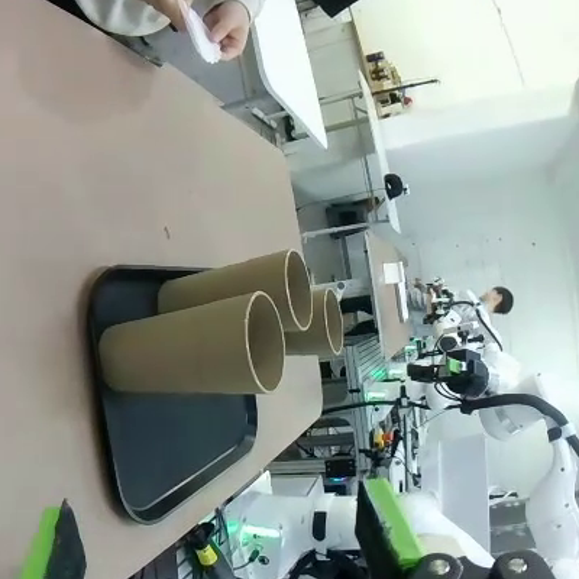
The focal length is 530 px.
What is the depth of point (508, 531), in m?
4.661
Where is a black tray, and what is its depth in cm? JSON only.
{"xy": [171, 442], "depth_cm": 57.5}
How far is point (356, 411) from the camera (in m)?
2.414
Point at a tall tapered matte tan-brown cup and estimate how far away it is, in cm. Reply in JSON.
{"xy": [222, 345], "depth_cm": 41.1}
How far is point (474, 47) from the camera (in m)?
4.132
